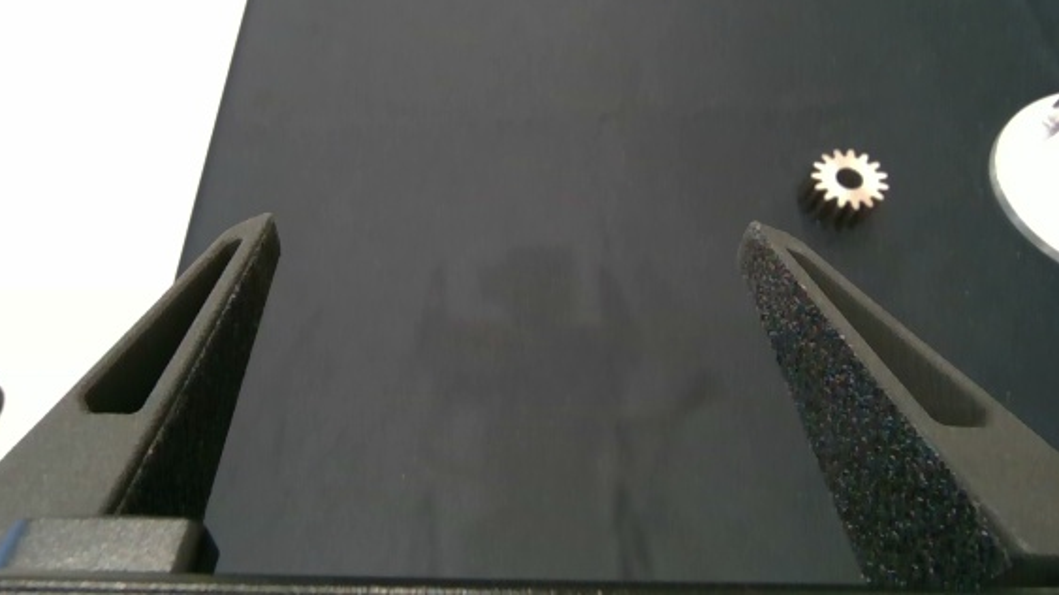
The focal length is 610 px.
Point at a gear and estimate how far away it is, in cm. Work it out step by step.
Location: (845, 187)
Opposite edges: (829, 220), (862, 154)
Size in pixels = √((862 − 829)² + (220 − 154)²) = 74 px
Actual size ≈ 4.5 cm
Distance from the camera = focal length × actual size ÷ size in pixels = 610 × 4.5 ÷ 74 = 37.1 cm
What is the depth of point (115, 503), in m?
0.067
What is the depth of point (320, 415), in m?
0.373
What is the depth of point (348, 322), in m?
0.397
